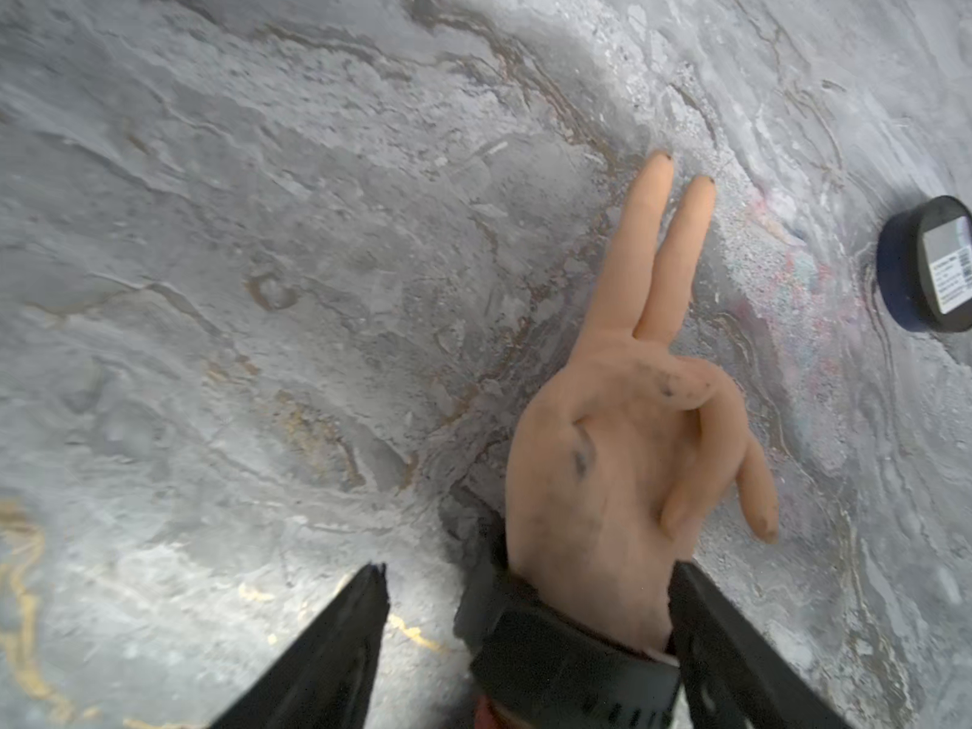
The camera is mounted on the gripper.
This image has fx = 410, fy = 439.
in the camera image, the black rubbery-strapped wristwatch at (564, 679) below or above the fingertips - below
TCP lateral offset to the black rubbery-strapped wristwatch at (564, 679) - right 0.008 m
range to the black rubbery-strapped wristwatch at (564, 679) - 0.112 m
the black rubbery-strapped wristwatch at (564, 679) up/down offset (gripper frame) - down 0.036 m
